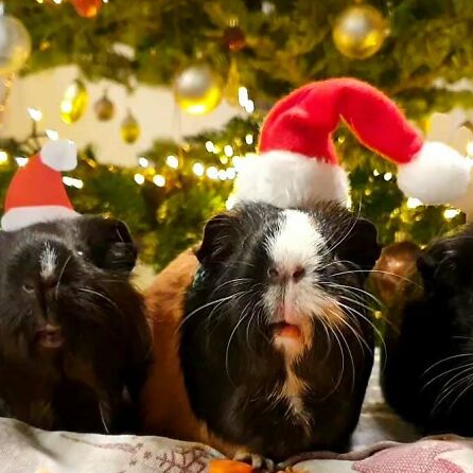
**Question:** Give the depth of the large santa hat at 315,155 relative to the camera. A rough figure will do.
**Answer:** Around 614 mm.

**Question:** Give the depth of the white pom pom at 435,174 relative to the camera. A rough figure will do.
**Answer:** Around 595 mm.

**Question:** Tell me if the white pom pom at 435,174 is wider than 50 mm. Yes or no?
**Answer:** No.

